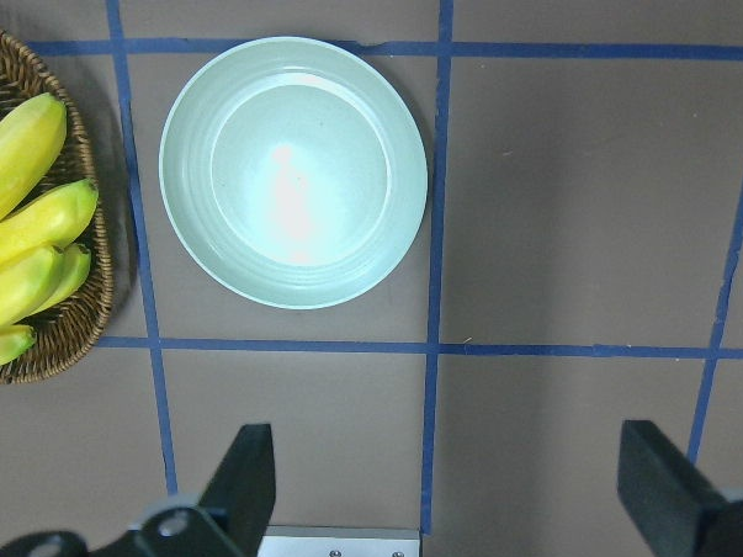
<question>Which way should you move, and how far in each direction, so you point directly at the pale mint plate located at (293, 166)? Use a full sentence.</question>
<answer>The horizontal and vertical correction to target the pale mint plate is 10.2 centimeters left and 7.5 centimeters up.</answer>
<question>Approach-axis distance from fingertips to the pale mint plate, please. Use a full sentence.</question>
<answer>The approach-axis offset between the TCP and the pale mint plate is 30.1 centimeters.</answer>
